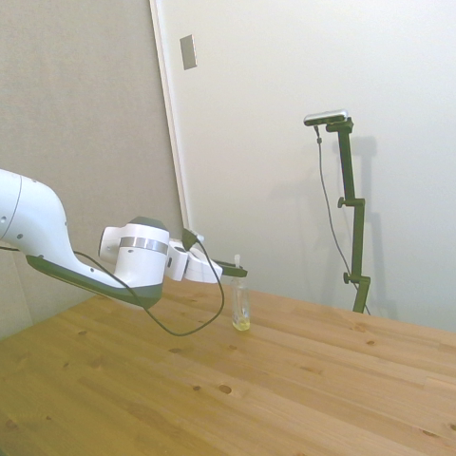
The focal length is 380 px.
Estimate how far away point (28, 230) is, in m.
0.542
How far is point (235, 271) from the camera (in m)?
0.903
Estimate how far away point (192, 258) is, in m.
0.796
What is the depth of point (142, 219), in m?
0.739
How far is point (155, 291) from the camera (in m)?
0.714
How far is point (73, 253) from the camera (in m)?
0.593
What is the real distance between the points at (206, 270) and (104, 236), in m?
0.225
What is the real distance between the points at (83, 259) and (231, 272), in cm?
39.2
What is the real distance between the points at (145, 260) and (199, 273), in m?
0.135
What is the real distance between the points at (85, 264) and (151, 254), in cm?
13.8
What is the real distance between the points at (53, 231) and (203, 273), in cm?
33.5
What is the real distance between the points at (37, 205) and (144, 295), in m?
0.257
